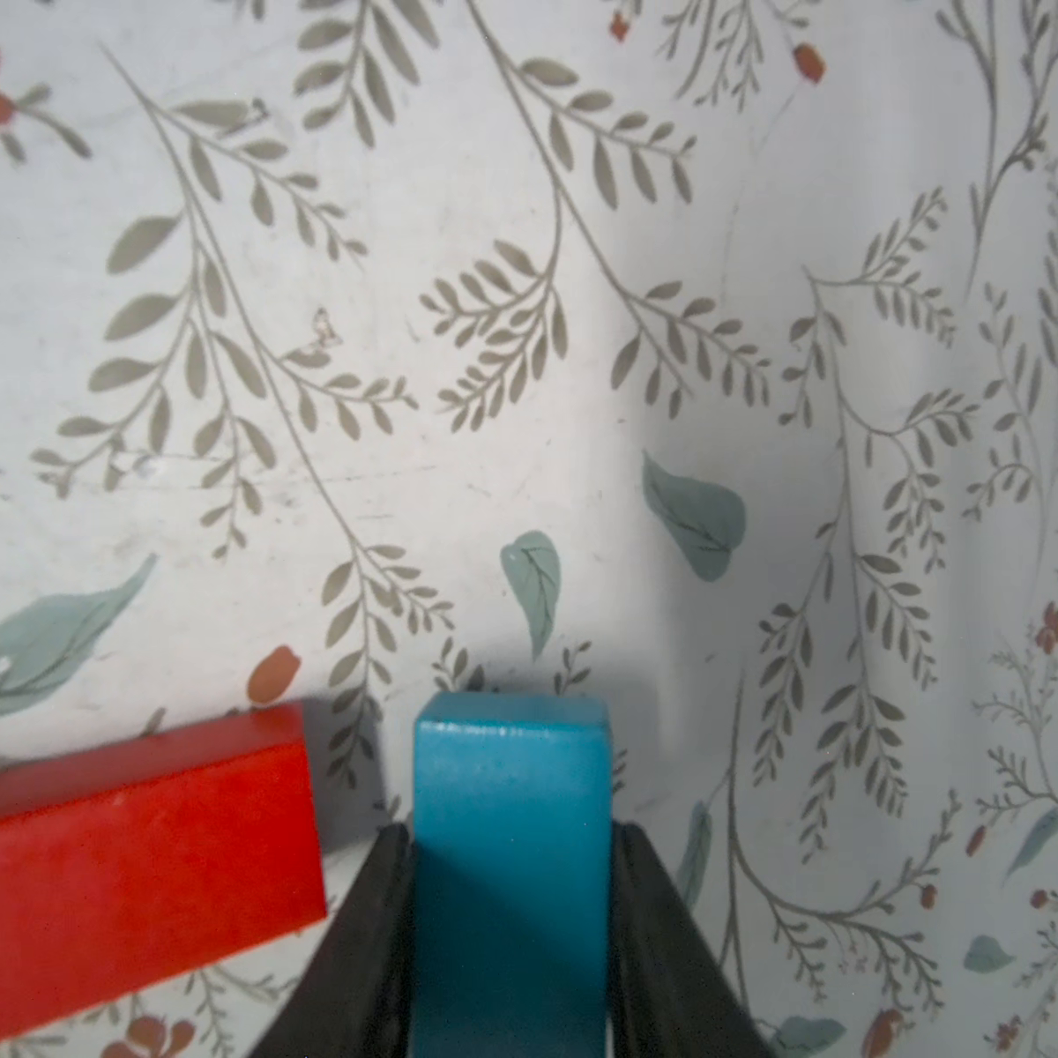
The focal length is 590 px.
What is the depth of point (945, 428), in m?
0.153
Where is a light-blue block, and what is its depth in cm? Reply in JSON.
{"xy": [510, 758], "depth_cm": 8.2}
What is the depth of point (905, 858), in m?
0.173
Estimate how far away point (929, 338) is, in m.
0.146
